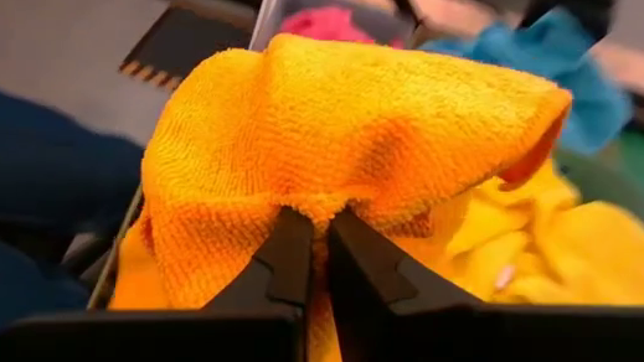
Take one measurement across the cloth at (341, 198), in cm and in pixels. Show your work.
True size ≈ 9.6 cm
Edge pixels: (156, 128), (448, 239)
Apparent size = sqrt((448 - 156)^2 + (239 - 128)^2) = 312 px
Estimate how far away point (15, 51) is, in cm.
164.7
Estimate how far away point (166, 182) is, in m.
0.113
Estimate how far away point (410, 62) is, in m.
0.122
